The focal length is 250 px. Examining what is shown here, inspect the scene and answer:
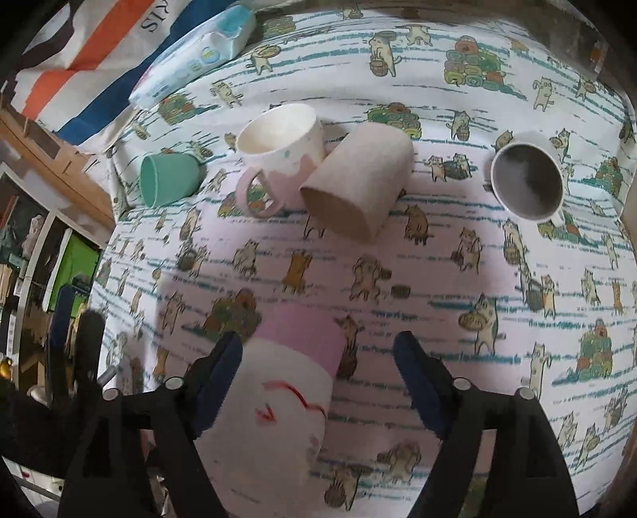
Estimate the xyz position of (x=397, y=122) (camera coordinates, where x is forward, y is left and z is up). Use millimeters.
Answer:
(256, -99, 184)

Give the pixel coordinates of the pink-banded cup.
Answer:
[287,395]

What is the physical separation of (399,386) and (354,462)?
0.08m

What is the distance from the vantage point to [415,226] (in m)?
0.22

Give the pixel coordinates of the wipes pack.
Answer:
[195, 60]

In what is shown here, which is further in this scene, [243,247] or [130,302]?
[130,302]

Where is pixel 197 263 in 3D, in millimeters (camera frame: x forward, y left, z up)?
(279, 150, 7)

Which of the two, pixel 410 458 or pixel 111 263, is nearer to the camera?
pixel 410 458

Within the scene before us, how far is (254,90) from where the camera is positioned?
0.763 feet

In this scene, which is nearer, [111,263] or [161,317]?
[161,317]

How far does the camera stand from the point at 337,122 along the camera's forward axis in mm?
275

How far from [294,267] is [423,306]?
12.6cm

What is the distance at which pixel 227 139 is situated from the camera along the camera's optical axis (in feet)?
1.06

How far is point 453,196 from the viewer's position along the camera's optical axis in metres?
0.22

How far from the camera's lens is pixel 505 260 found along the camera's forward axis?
17.9 cm

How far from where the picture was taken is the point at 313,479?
0.15 metres

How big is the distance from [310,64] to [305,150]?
0.388 feet

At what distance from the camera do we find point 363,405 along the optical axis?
0.561 ft

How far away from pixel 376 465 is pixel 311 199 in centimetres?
23.2
